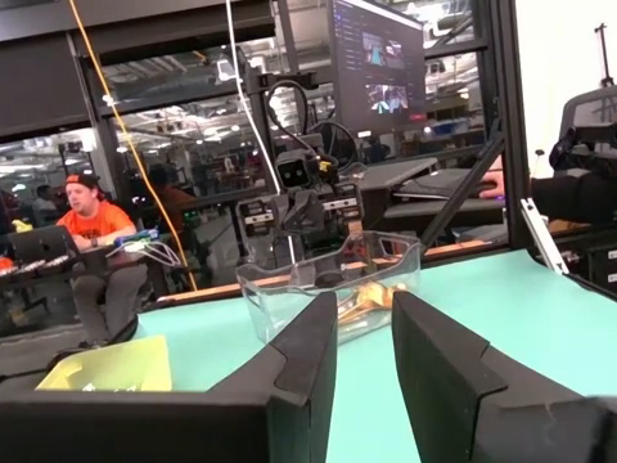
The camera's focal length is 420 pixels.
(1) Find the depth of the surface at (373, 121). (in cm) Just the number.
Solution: 111.3
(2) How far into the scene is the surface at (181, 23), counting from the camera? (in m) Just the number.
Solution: 2.708
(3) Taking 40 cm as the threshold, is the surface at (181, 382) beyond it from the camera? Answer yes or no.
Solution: Yes
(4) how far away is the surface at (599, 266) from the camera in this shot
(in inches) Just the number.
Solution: 29.2
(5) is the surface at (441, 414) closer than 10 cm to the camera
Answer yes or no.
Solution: Yes
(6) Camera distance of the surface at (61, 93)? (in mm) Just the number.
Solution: 2769
